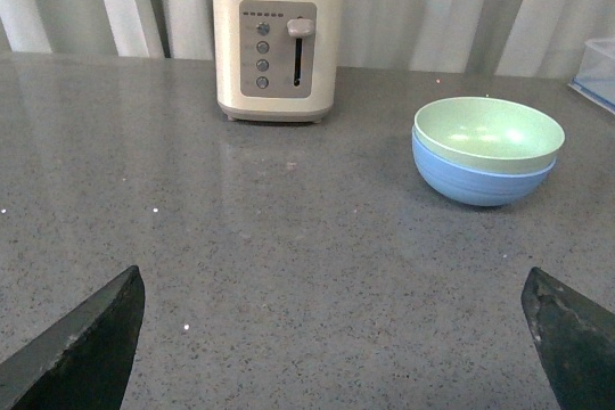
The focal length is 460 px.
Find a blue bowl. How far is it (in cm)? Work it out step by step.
Position in the image: (467, 186)
Edge pixels: (415, 160), (535, 187)
Size in pixels = √((535 − 415)² + (187 − 160)²) = 123 px
Actual size ≈ 11.0 cm
Depth = focal length × actual size / size in pixels = 460 × 11.0 / 123 = 41.1 cm
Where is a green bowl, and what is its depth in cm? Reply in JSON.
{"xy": [488, 134], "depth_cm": 50.4}
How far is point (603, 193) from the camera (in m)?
0.480
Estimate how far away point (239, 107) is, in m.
0.564
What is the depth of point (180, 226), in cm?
41.1
